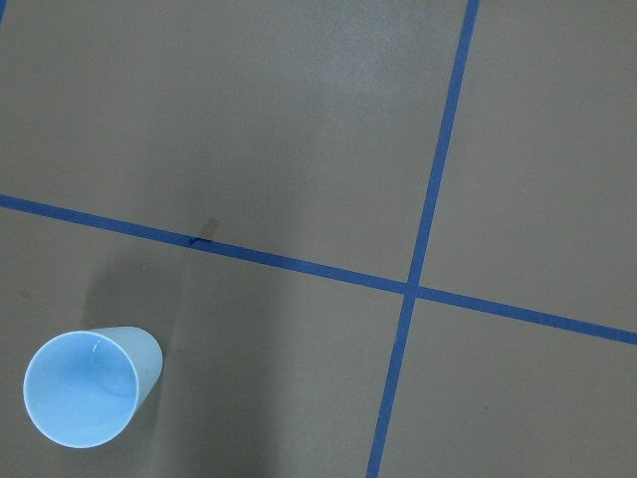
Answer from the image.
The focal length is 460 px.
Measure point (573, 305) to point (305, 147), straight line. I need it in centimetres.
26.7
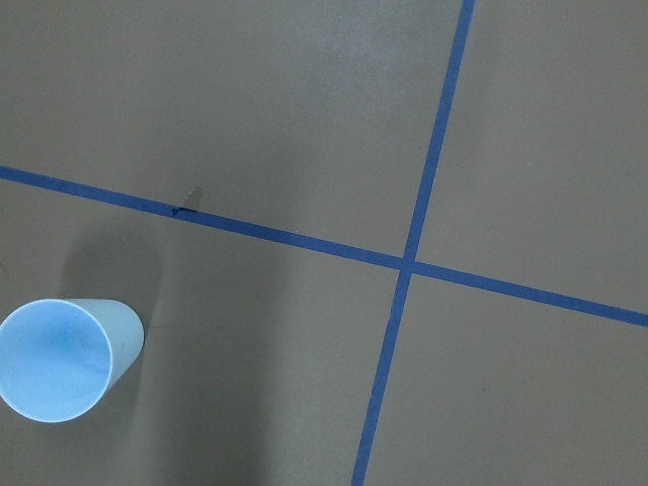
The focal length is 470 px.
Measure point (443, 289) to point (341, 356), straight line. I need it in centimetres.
9.9
